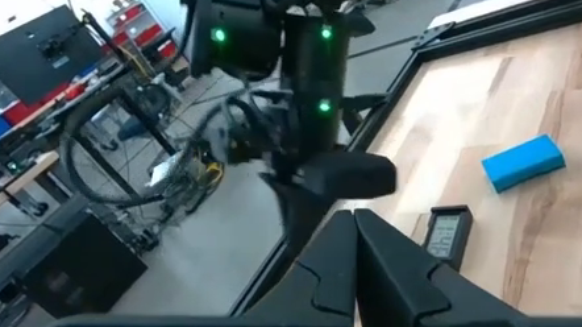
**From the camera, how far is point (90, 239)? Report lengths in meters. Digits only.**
2.552

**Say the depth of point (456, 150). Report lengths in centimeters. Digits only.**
45.4

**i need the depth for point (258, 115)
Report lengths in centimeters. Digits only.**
33.4

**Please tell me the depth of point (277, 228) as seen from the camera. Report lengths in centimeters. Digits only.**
229.3

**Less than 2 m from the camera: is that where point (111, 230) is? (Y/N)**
N

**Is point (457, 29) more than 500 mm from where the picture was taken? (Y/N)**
Y

